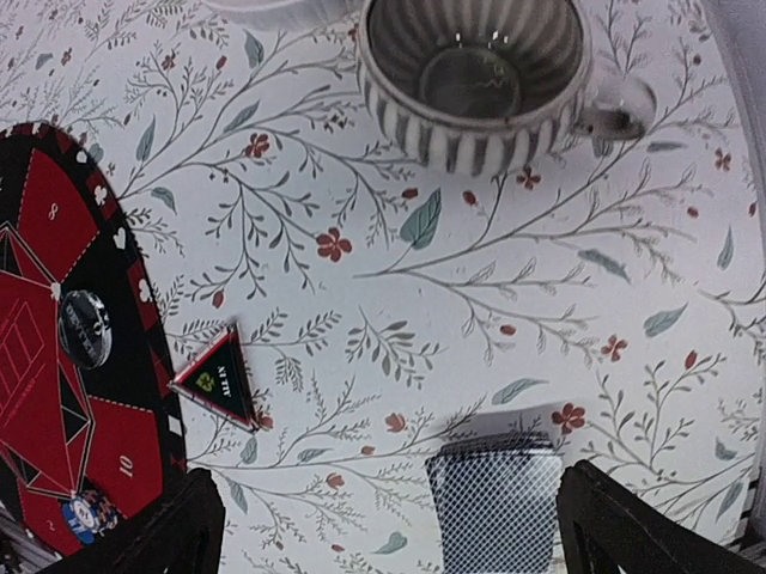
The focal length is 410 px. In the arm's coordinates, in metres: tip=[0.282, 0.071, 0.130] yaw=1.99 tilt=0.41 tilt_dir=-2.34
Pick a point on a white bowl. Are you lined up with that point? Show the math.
White bowl: pixel (293, 20)
Where the gripper would land: (425, 368)
Error right in the picture ≈ -0.053 m
Error up in the picture ≈ 0.174 m
Picture right, in the arm's axes = (cos(yaw), sin(yaw)) = (cos(1.99), sin(1.99)) = (-0.407, 0.913)
Picture up, in the arm's axes = (-sin(yaw), cos(yaw)) = (-0.913, -0.407)
Move = error right * picture right + error up * picture up = -0.053 * (-0.407, 0.913) + 0.174 * (-0.913, -0.407) = (-0.137, -0.119) m
New position = tip + move = (0.282, 0.071) + (-0.137, -0.119) = (0.145, -0.048) m
Length of the move = sqrt((-0.137)^2 + (-0.119)^2) = 0.181 m
Lined up (within 0.02 m)? 0.181 >= 0.02, so no
